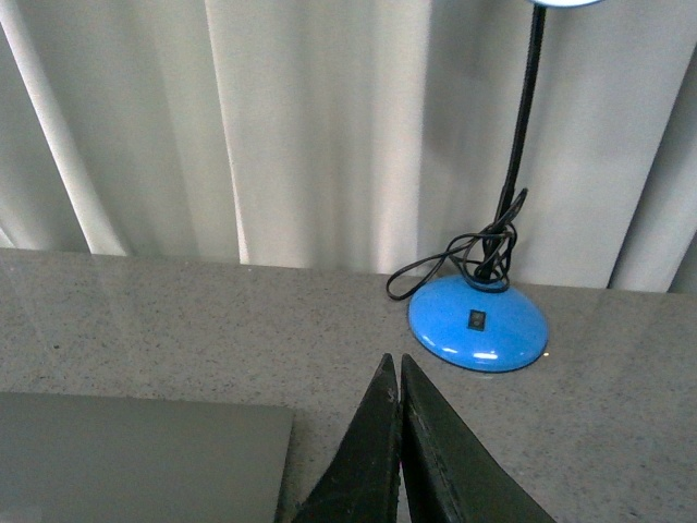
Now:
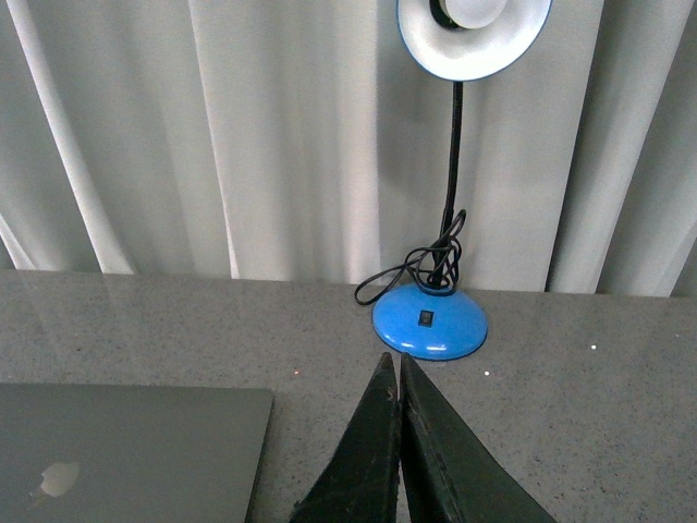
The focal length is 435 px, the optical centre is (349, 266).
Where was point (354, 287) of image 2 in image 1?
[385, 277]
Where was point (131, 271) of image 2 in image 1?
[123, 253]
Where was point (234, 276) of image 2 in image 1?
[243, 261]
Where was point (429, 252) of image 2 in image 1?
[479, 239]
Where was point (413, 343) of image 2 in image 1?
[457, 349]
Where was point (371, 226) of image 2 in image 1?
[409, 206]
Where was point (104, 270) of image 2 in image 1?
[92, 250]
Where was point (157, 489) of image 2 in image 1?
out of view
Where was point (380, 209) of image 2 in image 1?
[421, 186]
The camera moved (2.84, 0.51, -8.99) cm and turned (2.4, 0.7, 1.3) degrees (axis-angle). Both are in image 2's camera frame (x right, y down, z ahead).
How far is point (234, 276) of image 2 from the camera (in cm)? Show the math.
In image 1: (243, 261)
Lens distortion: small
With the camera's turn undone = (243, 261) rotated by (-2.4, -0.7, -1.3) degrees = (237, 282)
Disparity in y = 282 - 276 = 6 px, too small to triangulate
Depth by eye ≈ 62.3 cm
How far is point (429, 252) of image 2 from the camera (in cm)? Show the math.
In image 1: (479, 239)
Lens distortion: small
With the camera's turn undone = (479, 239) rotated by (-2.4, -0.7, -1.3) degrees = (473, 254)
Disparity in x = 473 - 429 = 44 px
Pixels from centre = 473 - 349 = 124 px
Depth = (focal length * move right - pixels from centre * move ahead) / disparity = (435 * 2.84 - 124 * (-8.99)) / 44 = (1235.4 - (-1114.76)) / 44 = 2350.16 / 44 = 53.4 cm
